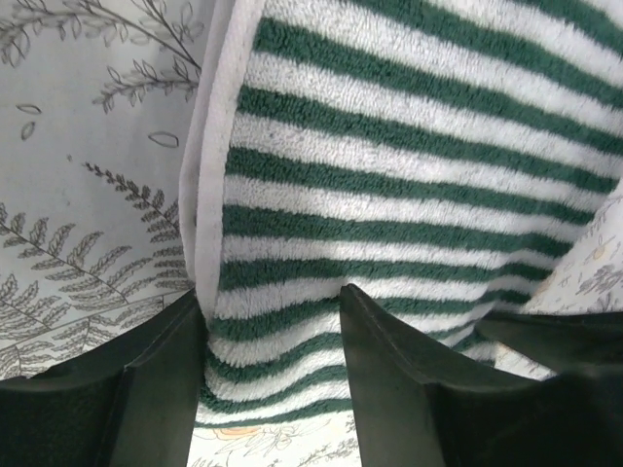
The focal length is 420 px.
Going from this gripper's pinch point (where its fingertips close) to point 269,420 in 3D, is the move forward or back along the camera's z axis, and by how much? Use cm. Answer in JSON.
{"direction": "forward", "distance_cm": 3.2}

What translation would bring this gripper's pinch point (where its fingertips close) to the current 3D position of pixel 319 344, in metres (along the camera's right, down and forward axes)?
(0.016, 0.023, 0.016)

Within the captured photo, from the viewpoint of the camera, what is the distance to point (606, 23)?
162 mm

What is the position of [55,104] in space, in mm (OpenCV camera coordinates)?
(-65, -33, 101)

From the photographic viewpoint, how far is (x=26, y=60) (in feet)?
0.31

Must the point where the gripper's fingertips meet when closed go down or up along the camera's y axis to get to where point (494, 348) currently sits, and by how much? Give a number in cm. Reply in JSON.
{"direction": "down", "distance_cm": 4.8}

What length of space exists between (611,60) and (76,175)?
0.666 ft

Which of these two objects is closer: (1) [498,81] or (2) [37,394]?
(2) [37,394]

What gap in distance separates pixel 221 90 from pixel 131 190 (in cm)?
4.1

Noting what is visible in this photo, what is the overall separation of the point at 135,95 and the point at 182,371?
0.07m

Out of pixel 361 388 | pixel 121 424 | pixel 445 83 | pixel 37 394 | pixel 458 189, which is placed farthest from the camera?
pixel 458 189

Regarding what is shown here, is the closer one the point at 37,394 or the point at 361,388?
the point at 37,394

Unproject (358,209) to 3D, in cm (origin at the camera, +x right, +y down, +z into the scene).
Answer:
(1.6, -0.8, 14.3)

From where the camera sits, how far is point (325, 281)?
150 mm

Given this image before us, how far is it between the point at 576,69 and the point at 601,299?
207 millimetres

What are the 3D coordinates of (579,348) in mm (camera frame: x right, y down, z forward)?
(127, 55, 205)

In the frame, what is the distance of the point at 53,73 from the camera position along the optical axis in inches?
3.85

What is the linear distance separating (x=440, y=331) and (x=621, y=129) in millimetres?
129

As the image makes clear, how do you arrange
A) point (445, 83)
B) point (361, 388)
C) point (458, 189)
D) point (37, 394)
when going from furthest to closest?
point (458, 189), point (445, 83), point (361, 388), point (37, 394)

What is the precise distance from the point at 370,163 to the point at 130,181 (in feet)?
0.24

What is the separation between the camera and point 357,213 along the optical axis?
144 mm

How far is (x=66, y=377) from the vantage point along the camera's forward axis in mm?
64

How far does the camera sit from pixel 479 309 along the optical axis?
215 millimetres

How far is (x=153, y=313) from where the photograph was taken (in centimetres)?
14.3

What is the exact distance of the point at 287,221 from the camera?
0.13 m

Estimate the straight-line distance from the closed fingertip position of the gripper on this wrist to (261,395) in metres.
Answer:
0.04

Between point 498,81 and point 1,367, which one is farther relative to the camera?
point 498,81
